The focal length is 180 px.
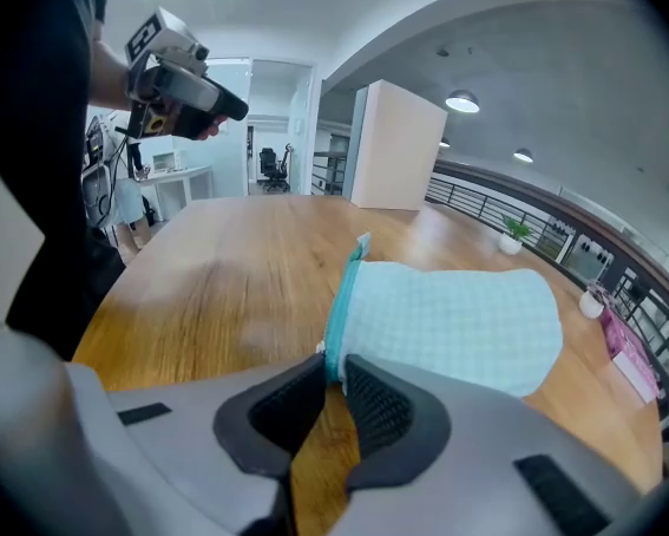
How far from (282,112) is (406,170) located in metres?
5.22

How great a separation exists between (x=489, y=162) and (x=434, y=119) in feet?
19.97

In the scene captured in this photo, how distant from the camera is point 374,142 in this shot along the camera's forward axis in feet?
1.22

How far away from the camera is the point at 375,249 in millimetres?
272

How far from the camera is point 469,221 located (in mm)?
555

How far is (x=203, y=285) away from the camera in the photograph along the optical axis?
167 millimetres

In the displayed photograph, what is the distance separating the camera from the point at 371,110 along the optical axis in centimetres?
33.7

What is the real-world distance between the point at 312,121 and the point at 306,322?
303.9 cm

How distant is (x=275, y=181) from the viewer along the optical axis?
14.273ft

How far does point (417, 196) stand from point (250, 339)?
567 mm

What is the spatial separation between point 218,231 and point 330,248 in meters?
0.20

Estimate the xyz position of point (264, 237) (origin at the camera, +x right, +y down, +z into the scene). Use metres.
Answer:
(-0.109, -0.047, 0.267)

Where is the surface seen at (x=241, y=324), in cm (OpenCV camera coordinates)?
(-7.8, 4.7, 13.7)

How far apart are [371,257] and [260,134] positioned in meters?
5.54

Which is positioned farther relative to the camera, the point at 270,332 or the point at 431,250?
the point at 431,250

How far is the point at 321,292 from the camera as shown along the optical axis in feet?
0.59

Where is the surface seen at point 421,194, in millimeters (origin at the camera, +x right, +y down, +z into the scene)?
(275, -234, 502)

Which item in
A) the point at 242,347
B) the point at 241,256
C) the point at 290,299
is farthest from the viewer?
the point at 241,256

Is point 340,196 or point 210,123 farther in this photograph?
point 340,196

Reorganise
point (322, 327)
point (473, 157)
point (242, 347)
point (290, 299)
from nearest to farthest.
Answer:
1. point (242, 347)
2. point (322, 327)
3. point (290, 299)
4. point (473, 157)

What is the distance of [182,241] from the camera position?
0.771 feet

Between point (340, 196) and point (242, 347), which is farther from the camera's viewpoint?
point (340, 196)

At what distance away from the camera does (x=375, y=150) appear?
15.12 inches
